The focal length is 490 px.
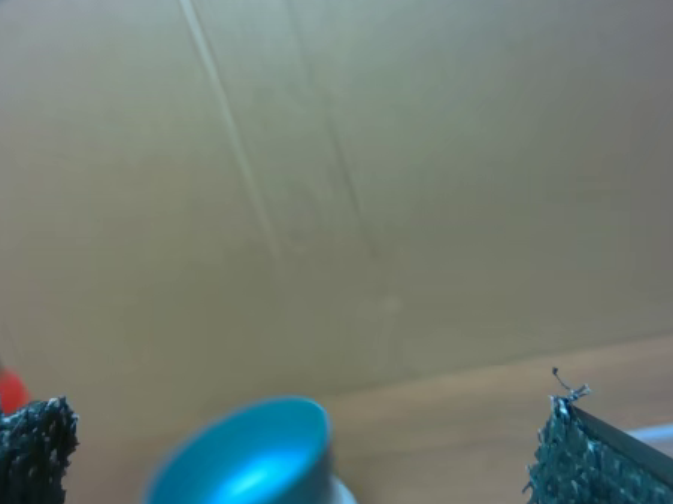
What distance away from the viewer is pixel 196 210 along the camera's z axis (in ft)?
2.31

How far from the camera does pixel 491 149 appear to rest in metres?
0.57

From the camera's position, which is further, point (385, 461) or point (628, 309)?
point (628, 309)

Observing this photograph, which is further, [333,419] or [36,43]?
[36,43]

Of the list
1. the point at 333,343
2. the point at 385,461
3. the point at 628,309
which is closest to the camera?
the point at 385,461

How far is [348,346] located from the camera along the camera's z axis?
26.97 inches

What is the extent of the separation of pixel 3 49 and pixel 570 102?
2.695 ft

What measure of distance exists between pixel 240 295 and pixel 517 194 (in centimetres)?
40.2

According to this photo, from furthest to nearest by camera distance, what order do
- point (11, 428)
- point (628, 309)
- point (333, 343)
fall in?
point (333, 343), point (628, 309), point (11, 428)

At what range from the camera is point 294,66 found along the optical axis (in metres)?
0.61

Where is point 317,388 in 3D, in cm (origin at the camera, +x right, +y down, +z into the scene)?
(-3.0, 20.2, 71.7)

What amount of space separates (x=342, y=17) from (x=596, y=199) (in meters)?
0.36

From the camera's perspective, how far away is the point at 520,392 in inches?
21.42

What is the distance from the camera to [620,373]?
51.7cm

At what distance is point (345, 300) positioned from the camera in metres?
0.67

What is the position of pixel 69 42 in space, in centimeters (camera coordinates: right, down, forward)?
(-39.9, -31.3, 69.6)

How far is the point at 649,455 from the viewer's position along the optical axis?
0.07 m

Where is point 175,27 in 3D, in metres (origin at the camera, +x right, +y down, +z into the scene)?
(-0.220, -0.306, 0.644)

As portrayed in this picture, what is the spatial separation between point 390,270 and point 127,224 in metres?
0.42

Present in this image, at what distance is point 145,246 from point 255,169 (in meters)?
0.23

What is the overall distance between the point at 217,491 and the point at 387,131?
1.446 feet

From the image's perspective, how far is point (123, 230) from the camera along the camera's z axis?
0.75 metres

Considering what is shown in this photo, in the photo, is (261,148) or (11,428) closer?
(11,428)
